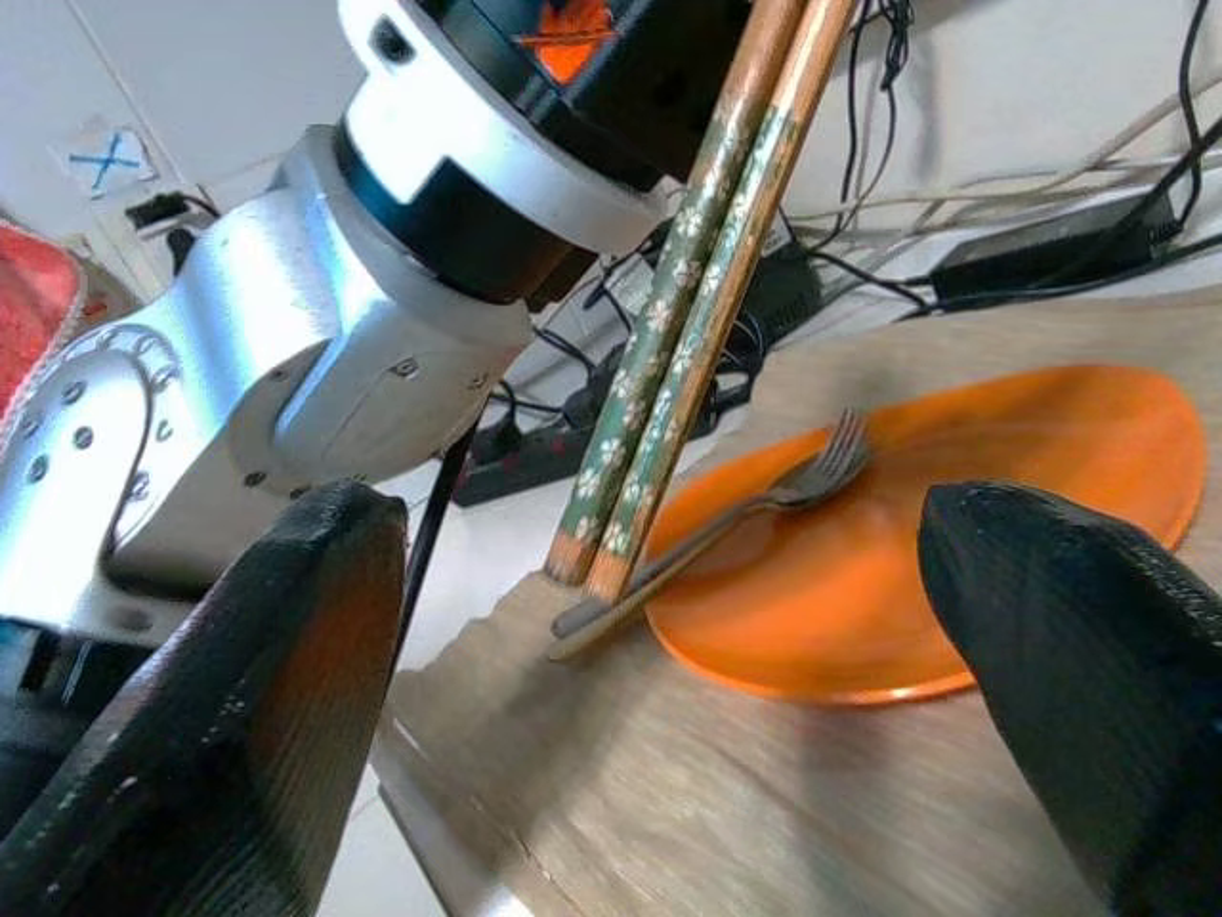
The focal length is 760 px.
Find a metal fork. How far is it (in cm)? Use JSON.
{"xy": [829, 469], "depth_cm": 38.8}
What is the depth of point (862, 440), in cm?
39.4
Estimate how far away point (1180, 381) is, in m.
0.319
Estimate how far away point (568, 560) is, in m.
0.109
